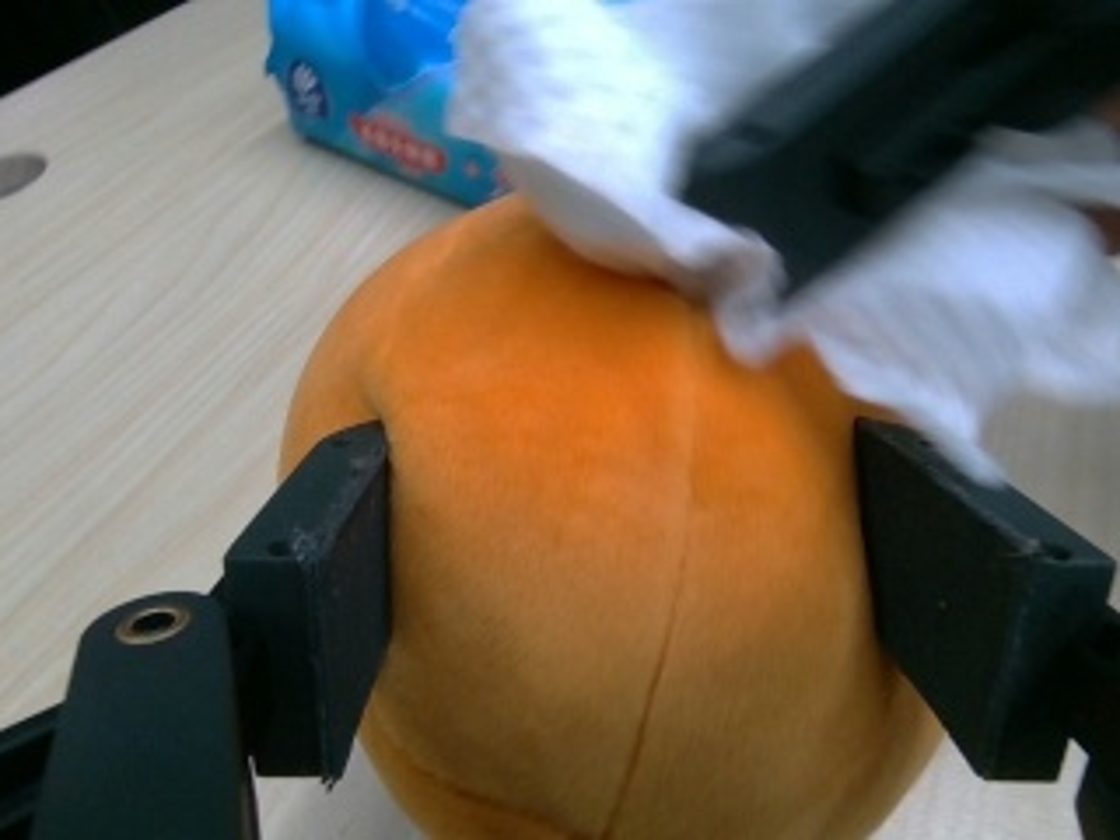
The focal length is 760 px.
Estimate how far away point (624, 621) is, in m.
0.077
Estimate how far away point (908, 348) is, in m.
0.093
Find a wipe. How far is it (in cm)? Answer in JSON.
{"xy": [974, 309], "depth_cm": 9.0}
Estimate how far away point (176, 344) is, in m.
0.281
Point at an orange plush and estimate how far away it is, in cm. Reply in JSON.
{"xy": [638, 687], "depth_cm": 7.7}
